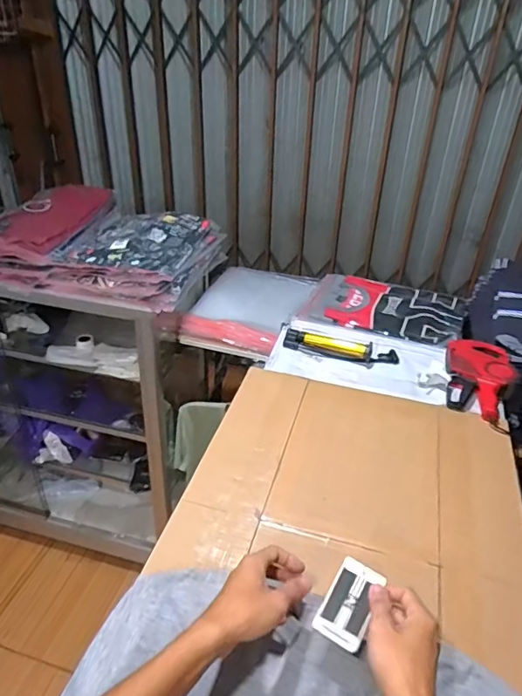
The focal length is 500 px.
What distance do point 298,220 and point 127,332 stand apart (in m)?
1.139

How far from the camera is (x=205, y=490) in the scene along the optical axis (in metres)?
0.767

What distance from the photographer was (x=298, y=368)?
1079 mm

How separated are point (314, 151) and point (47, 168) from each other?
136.7 centimetres

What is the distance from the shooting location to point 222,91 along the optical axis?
2.081 m

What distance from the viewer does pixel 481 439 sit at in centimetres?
88.7

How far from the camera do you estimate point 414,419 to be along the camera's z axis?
94.1 centimetres

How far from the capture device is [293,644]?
0.572m

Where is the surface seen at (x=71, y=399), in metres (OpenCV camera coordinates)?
(-0.657, 0.180, 1.739)

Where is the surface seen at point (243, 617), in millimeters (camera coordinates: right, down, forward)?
(-17, 259, 484)

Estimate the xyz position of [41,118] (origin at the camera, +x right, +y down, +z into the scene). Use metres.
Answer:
(-1.034, -1.083, 2.367)

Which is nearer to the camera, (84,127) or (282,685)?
(282,685)

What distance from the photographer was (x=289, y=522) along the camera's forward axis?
2.420 ft

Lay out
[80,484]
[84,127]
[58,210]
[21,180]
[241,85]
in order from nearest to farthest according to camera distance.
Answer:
1. [58,210]
2. [80,484]
3. [241,85]
4. [84,127]
5. [21,180]

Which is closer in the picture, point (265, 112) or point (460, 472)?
point (460, 472)

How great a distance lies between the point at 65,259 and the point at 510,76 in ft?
5.330

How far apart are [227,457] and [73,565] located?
1176 millimetres

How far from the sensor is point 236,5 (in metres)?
1.907

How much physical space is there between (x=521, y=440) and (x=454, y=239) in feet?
4.179

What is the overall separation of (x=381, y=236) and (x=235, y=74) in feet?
2.923

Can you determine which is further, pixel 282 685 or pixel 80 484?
pixel 80 484

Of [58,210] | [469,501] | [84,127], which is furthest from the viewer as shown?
[84,127]

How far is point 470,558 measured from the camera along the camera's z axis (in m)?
0.688
